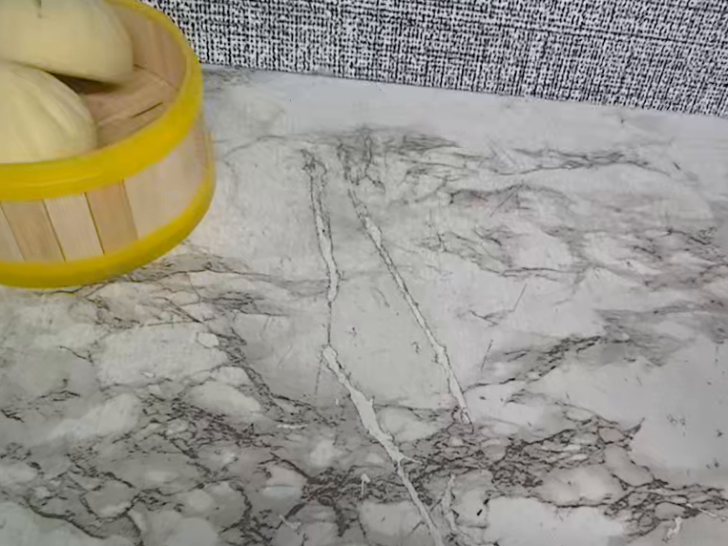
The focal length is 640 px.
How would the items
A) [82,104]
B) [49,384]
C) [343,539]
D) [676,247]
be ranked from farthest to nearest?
[676,247] → [82,104] → [49,384] → [343,539]

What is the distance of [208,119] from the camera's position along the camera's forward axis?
0.424 m

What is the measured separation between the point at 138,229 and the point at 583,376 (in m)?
0.233

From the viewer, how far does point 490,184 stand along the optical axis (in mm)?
412

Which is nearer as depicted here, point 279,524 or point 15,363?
point 279,524

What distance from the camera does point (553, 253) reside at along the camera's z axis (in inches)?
14.87

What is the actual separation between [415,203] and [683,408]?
18.4cm

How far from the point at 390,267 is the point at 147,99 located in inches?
6.27

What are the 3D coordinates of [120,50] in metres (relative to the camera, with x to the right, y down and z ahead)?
(-0.126, -0.106, 0.365)

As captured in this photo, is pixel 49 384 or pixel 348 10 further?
pixel 348 10

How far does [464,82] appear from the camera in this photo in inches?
20.09

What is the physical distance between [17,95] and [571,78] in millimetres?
380

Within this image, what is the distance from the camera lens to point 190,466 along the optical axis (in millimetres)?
267

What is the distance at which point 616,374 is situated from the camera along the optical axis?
322 mm

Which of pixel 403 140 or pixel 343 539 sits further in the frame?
pixel 403 140

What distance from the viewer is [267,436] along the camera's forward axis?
11.05 inches

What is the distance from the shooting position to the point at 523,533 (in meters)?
0.261

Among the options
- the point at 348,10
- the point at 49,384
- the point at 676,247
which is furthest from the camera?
the point at 348,10

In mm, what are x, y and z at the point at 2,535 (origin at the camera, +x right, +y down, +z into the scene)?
(-139, 95, 242)

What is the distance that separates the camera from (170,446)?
27.3 cm

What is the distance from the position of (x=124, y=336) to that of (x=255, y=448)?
0.279ft

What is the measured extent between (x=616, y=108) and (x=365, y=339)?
288 millimetres

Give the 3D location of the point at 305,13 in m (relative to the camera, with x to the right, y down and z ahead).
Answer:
(-0.039, -0.166, 0.486)
